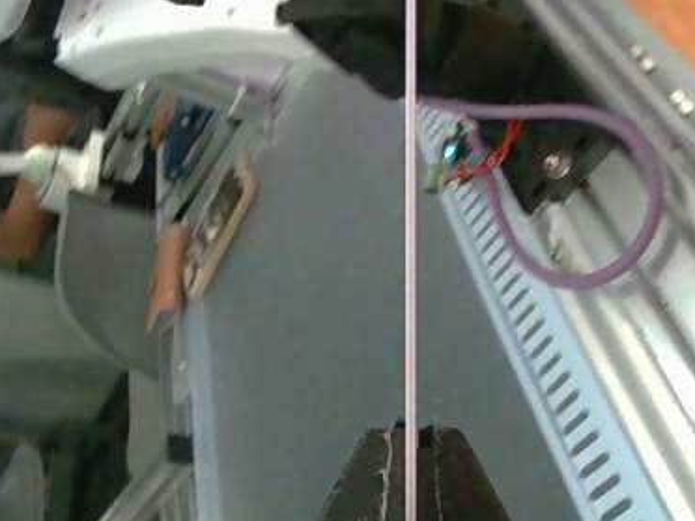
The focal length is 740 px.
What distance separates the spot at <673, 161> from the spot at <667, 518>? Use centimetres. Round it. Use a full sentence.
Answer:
Between the spot at <673, 161> and the spot at <667, 518>, the distance is 16 centimetres.
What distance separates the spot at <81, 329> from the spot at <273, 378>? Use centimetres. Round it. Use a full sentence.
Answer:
Between the spot at <81, 329> and the spot at <273, 378>, the distance is 38 centimetres.
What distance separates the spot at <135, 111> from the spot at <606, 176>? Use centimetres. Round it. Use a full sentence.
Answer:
Between the spot at <135, 111> and the spot at <606, 176>, the distance is 105 centimetres.
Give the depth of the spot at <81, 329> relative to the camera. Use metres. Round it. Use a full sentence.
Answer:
Measured from the camera, the spot at <81, 329> is 0.90 metres away.
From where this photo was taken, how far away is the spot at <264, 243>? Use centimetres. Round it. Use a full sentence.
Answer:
The spot at <264, 243> sits 71 centimetres from the camera.
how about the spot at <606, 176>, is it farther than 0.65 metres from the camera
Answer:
No.
